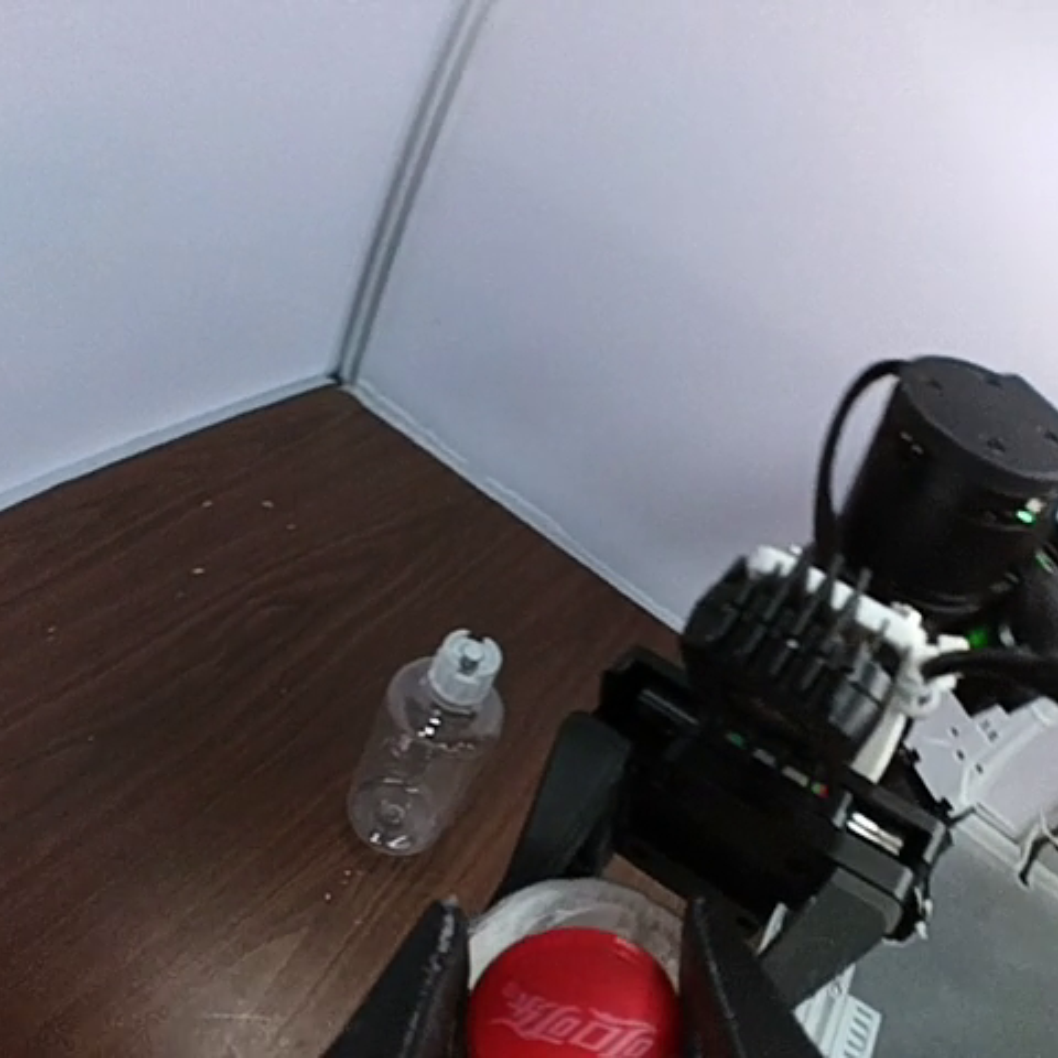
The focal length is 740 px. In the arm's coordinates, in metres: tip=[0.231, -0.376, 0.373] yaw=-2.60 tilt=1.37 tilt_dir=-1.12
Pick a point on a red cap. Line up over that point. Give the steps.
Red cap: at (569, 1006)
Going straight down, the gripper lands at: (575, 935)
Offset right in the image: about -0.002 m
Offset up in the image: about -0.013 m
Image right, in the arm's axes = (cos(yaw), sin(yaw)) = (cos(-2.60), sin(-2.60)) = (-0.857, -0.516)
Image up, in the arm's axes = (-sin(yaw), cos(yaw)) = (0.516, -0.857)
Move = offset right * image right + offset up * image up = -0.002 * (-0.857, -0.516) + (-0.013) * (0.516, -0.857) = (-0.005, 0.012) m
New position = tip + move = (0.231, -0.376) + (-0.005, 0.012) = (0.226, -0.364) m
Distance to move = sqrt((-0.005)^2 + 0.012^2) = 0.013 m
Lined up already (within 0.02 m)? 0.013 < 0.02, so yes
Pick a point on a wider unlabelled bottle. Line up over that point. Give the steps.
Wider unlabelled bottle: at (424, 750)
Going straight down, the gripper lands at: (575, 935)
Offset right in the image: about 0.009 m, ignoring height (the point only appears left of the landing spot because of the viewpoint)
Offset up in the image: about 0.201 m
Image right, in the arm's axes = (cos(yaw), sin(yaw)) = (cos(-2.60), sin(-2.60)) = (-0.857, -0.516)
Image up, in the arm's axes = (-sin(yaw), cos(yaw)) = (0.516, -0.857)
Move = offset right * image right + offset up * image up = 0.009 * (-0.857, -0.516) + 0.201 * (0.516, -0.857) = (0.096, -0.177) m
New position = tip + move = (0.231, -0.376) + (0.096, -0.177) = (0.327, -0.553) m
Distance to move = sqrt(0.096^2 + (-0.177)^2) = 0.201 m
Lined up already (within 0.02 m)? 0.201 >= 0.02, so no
